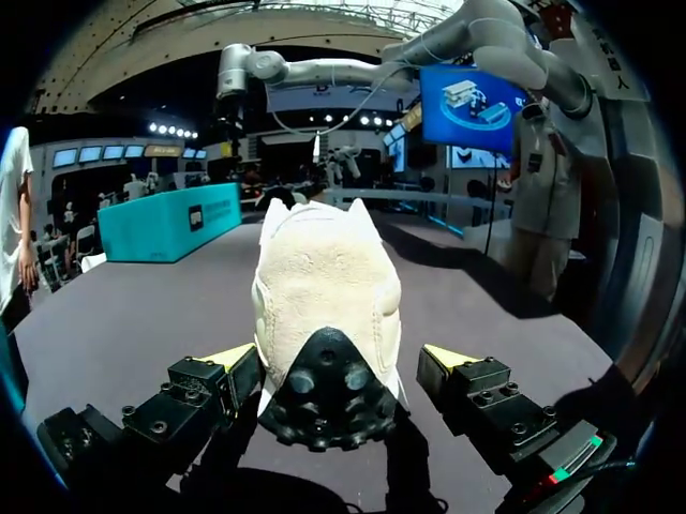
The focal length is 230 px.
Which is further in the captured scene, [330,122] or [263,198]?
[330,122]

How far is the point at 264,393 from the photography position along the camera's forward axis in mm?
108

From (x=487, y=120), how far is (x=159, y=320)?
178.2 centimetres

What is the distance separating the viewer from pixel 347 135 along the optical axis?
217.35 inches

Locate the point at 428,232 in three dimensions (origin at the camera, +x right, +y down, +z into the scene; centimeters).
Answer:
(23.7, -7.9, 58.5)

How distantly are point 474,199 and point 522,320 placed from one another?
8.277 ft

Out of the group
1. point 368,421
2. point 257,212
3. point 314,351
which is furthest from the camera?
point 257,212

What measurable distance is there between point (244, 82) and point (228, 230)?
453 mm

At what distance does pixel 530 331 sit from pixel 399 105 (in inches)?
250.82

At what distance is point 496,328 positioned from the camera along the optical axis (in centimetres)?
19.5

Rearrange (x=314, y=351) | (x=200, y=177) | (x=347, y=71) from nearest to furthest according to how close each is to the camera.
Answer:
(x=314, y=351) < (x=347, y=71) < (x=200, y=177)

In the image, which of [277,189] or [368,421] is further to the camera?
[277,189]

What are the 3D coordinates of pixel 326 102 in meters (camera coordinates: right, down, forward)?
(-0.380, -4.108, 4.778)

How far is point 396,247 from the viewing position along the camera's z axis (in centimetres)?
45.2

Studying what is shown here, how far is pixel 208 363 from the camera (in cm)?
6.8

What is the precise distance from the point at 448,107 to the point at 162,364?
175.9 centimetres

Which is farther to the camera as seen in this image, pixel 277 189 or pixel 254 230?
pixel 277 189

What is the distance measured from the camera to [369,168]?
10.783 feet

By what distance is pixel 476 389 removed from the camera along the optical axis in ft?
0.197

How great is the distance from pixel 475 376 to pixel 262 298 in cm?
8.9

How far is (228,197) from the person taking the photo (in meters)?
0.588

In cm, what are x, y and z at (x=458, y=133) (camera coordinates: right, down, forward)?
(77.4, -85.2, 118.0)

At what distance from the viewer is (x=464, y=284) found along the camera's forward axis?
29.7 centimetres
